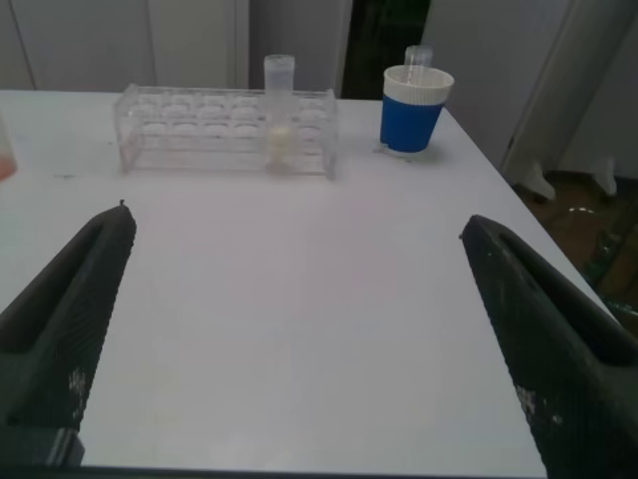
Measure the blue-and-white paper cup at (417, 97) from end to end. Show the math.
Actual span ≈ 9.8 cm
Opposite edges: (414, 152), (420, 67)
Span in pixels = √((420 − 414)² + (152 − 67)²) = 85 px
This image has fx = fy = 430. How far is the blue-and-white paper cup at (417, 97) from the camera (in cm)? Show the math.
Distance from the camera = focal length × actual span ÷ span in pixels = 430 × 9.8 ÷ 85 = 49.6 cm
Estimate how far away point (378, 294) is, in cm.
34.8
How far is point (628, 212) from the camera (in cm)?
98.9
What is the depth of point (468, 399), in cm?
27.9
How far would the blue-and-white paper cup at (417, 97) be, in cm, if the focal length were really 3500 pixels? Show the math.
Distance from the camera = focal length × actual span ÷ span in pixels = 3500 × 9.8 ÷ 85 = 403.5 cm
